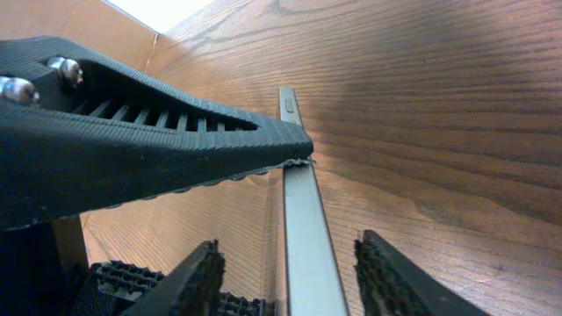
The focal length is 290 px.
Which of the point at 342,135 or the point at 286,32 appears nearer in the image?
the point at 342,135

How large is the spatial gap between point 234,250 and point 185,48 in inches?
18.31

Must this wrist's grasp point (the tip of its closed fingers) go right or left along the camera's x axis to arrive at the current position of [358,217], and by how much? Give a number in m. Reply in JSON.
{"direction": "right", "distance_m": 0.060}

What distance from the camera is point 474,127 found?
17.7 cm

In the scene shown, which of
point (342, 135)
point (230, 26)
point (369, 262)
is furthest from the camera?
point (230, 26)

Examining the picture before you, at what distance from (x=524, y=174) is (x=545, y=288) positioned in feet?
0.186

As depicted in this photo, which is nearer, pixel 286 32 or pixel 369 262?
pixel 369 262

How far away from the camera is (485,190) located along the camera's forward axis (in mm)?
164

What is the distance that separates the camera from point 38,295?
9.6 cm

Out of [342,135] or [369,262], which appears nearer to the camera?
[369,262]

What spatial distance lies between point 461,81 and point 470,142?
0.046m

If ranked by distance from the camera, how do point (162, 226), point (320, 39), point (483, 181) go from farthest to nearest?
point (162, 226) > point (320, 39) > point (483, 181)

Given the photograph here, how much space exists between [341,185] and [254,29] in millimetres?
291

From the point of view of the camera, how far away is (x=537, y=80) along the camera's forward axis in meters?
0.163

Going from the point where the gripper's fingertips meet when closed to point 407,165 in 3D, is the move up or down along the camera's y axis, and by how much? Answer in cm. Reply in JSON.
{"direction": "up", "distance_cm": 2.9}

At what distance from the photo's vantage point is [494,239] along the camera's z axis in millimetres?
154

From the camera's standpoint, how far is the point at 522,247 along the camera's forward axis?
14.5 cm

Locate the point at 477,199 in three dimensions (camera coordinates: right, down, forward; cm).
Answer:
(11.6, 2.5, 16.5)

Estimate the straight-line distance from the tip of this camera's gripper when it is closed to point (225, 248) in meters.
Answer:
0.228

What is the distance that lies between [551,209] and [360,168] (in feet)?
0.364

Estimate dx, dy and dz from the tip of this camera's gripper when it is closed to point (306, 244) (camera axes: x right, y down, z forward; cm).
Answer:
(0.7, -1.2, -2.2)

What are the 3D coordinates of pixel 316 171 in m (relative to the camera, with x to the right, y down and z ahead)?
(0.034, 0.013, 0.254)

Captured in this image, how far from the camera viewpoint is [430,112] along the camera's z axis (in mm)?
200

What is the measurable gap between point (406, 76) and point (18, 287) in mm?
248

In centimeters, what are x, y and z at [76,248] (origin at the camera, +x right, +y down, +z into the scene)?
(-8.1, 3.7, 11.3)

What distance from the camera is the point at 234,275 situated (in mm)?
284

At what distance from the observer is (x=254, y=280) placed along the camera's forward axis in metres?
0.263
